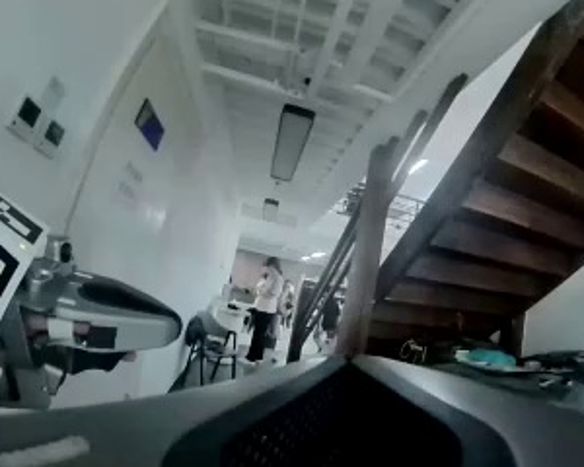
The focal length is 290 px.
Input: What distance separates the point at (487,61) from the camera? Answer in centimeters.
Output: 96.8 centimeters.
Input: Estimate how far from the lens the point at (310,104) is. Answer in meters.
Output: 1.672 meters.
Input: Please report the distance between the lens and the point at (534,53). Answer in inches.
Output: 28.5 inches.
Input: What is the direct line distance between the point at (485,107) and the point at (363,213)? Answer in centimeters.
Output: 100.8 centimeters.
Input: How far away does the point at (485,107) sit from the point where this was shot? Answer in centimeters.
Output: 111.4 centimeters.
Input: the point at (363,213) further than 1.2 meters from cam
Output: Yep.
